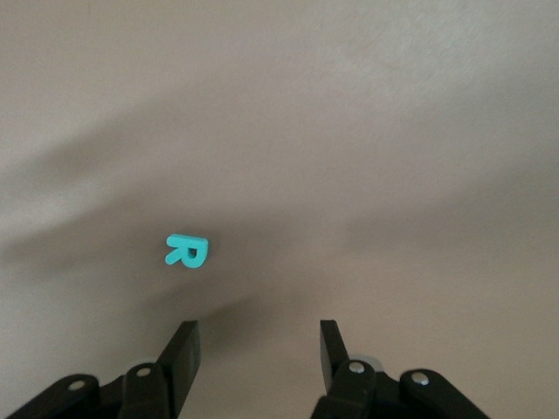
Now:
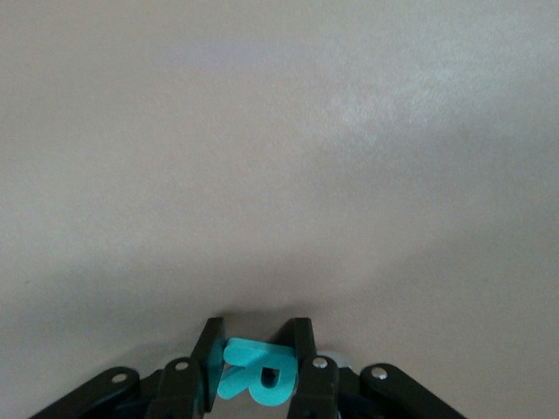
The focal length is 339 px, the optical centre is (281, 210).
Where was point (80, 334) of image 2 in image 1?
[85, 226]
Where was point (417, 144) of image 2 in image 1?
[272, 124]
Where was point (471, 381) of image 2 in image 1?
[300, 260]
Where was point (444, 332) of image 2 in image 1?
[285, 232]
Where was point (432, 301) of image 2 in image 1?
[279, 215]
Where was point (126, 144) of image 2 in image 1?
[105, 118]
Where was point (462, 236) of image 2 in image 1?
[297, 179]
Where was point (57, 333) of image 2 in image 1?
[72, 225]
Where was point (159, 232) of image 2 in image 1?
[126, 170]
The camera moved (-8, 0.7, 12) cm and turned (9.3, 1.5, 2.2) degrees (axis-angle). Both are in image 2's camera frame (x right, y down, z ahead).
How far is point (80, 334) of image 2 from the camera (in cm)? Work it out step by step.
Same point in image 1: (85, 226)
Lens distortion: small
With the camera's turn undone = (85, 226) rotated by (-9.3, -1.5, -2.2) degrees = (70, 291)
Parallax in y = 291 − 334 = -43 px
Pixels from centre = 291 − 210 = 81 px
Depth = (focal length × move down − pixels from centre × move ahead) / parallax = (339 × 0.7 − 81 × 12) / (-43) = (237.3 − 972) / (-43) = -734.7 / (-43) = 17.1 cm
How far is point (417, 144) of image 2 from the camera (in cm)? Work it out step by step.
Same point in image 1: (272, 124)
Lens distortion: small
With the camera's turn undone = (272, 124) rotated by (-9.3, -1.5, -2.2) degrees = (261, 181)
Parallax in x = 261 − 417 = -156 px
Pixels from centre = 261 − 281 = -20 px
Depth = (focal length × move right − pixels from centre × move ahead) / parallax = (339 × (-8) − (-20) × 12) / (-156) = (-2712 − (-240)) / (-156) = -2472 / (-156) = 15.8 cm
